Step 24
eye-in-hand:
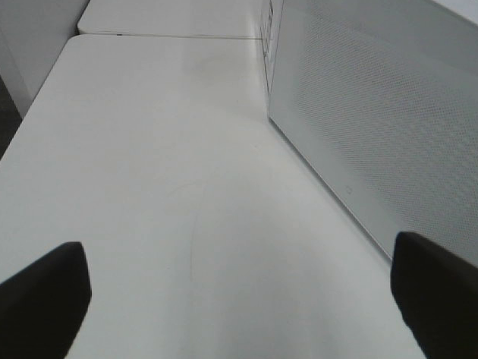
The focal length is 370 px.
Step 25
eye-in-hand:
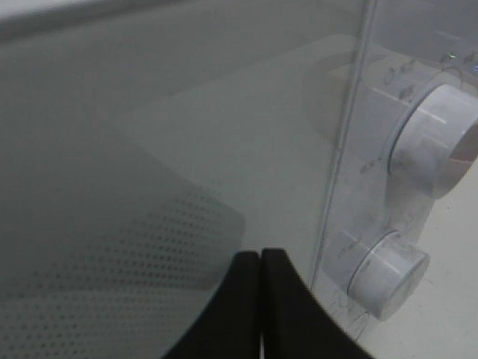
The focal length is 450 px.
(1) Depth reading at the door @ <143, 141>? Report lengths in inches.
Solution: roughly 3.4 inches
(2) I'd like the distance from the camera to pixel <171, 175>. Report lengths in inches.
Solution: roughly 3.8 inches
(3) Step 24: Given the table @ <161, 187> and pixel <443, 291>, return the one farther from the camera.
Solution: the table @ <161, 187>
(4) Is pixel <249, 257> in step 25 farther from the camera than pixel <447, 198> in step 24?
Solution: no
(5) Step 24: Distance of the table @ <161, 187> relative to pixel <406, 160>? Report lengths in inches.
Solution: roughly 10.7 inches
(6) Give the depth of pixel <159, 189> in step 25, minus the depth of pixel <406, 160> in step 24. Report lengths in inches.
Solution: -9.1 inches
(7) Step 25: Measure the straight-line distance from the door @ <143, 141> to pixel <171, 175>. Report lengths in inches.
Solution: roughly 0.5 inches
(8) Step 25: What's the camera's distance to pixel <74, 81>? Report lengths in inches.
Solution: roughly 2.8 inches
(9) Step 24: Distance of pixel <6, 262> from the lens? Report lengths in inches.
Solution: roughly 15.1 inches
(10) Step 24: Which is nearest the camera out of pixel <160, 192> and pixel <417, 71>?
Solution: pixel <417, 71>
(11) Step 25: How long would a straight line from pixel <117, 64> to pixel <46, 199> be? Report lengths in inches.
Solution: roughly 1.0 inches
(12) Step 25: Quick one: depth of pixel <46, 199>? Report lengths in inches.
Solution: roughly 3.1 inches
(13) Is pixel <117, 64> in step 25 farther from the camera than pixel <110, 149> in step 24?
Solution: no
